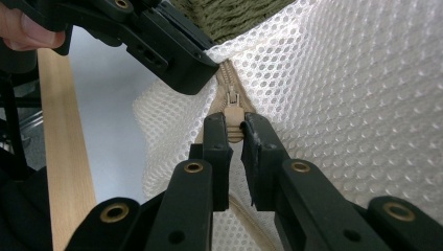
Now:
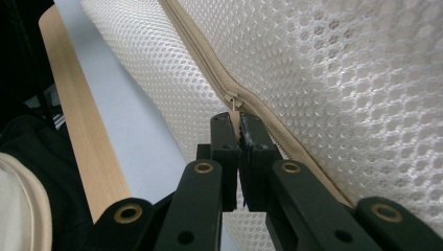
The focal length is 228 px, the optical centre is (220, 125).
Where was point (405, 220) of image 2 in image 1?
on the gripper
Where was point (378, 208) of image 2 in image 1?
on the gripper
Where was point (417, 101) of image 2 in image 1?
out of view
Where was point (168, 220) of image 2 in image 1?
on the gripper
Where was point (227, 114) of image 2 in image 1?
moved
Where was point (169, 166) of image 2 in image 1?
out of view
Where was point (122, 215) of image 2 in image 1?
on the gripper
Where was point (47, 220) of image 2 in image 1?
out of view
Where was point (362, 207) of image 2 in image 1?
on the gripper
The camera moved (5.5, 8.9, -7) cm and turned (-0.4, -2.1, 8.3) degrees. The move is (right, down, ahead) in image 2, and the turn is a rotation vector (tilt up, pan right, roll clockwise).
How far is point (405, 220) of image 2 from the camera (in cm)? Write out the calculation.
In image 1: it moves with the camera, so can't triangulate
Depth by eye ≈ 5.3 cm
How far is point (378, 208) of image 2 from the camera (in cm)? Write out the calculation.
In image 1: it moves with the camera, so can't triangulate
Depth by eye ≈ 5.7 cm
